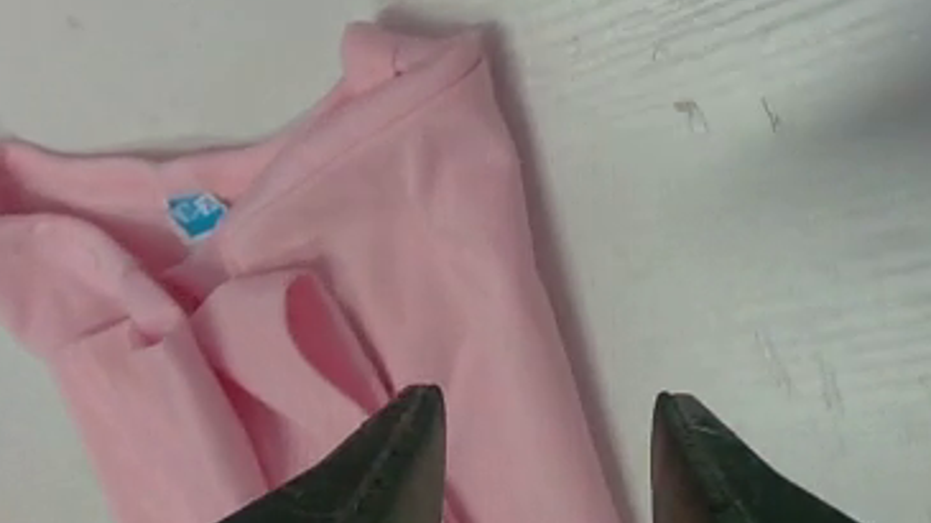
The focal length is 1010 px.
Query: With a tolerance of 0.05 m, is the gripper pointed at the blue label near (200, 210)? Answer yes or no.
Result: No
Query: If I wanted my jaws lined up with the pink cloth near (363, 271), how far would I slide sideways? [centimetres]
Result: Left by 4.8 cm
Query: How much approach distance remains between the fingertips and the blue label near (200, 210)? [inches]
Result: 4.4 in
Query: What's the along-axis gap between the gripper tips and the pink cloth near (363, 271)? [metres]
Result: 0.083 m
